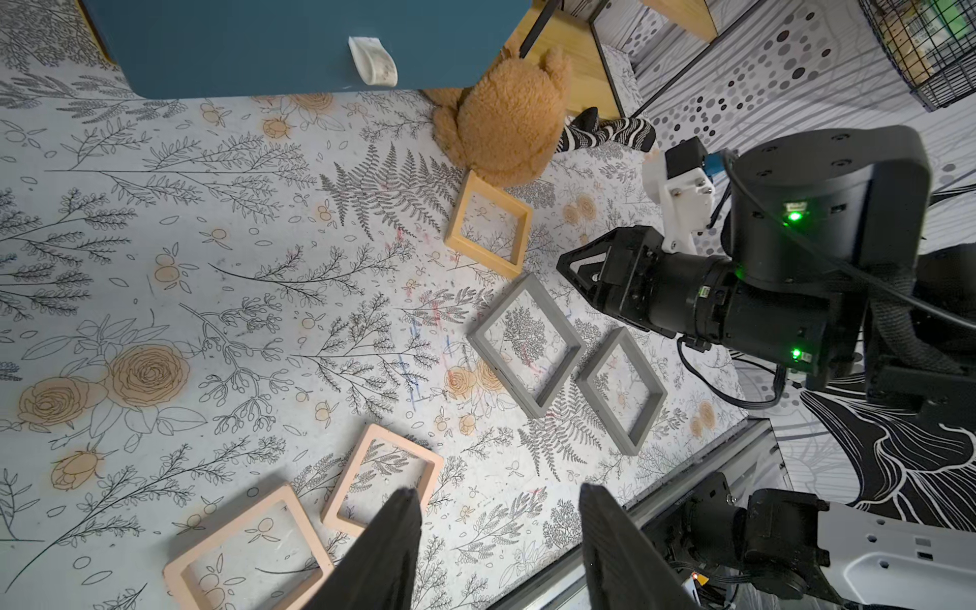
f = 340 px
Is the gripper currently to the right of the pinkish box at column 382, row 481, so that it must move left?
Yes
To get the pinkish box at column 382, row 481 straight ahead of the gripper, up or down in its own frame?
down
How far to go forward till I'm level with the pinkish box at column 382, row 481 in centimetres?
12.7
